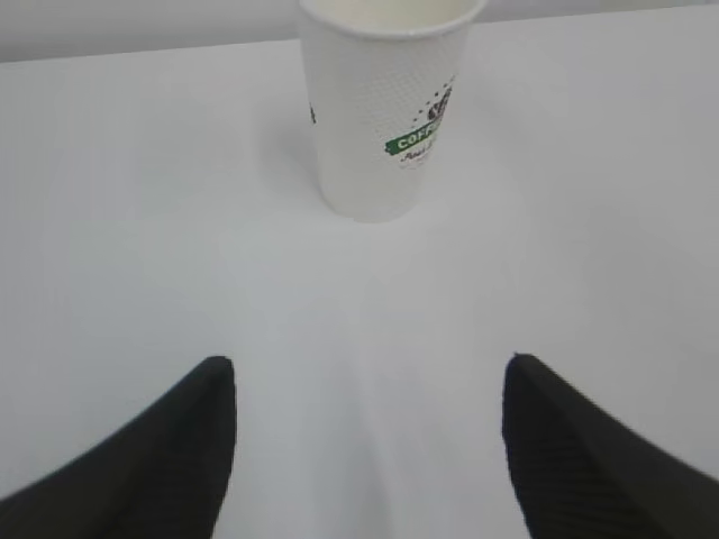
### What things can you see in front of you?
I can see a white paper coffee cup on a white surface, along with my two dark gripper fingers.

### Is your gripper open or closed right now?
It's open.

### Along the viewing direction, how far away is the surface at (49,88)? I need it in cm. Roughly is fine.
38

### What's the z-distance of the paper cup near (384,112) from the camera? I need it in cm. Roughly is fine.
24

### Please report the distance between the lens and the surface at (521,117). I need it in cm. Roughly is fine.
38

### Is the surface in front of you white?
Yes, it's white.

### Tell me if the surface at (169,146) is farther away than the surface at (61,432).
yes

